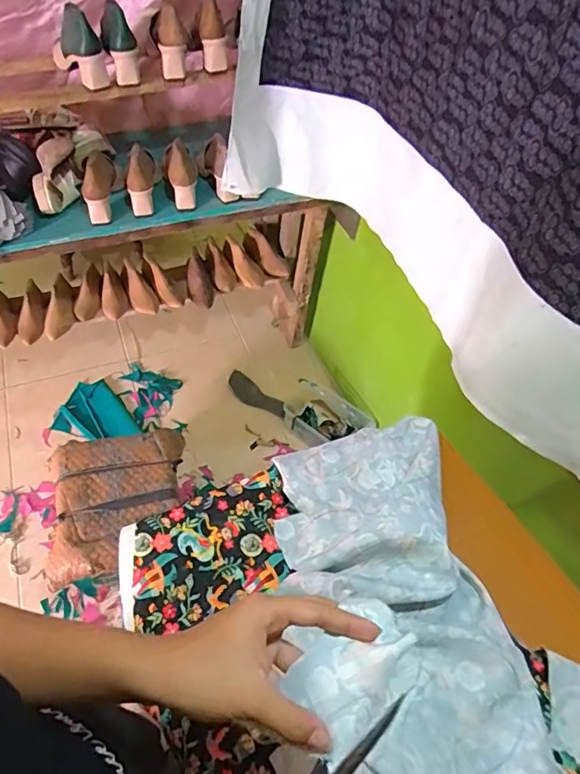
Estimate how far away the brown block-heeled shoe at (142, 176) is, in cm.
122.4
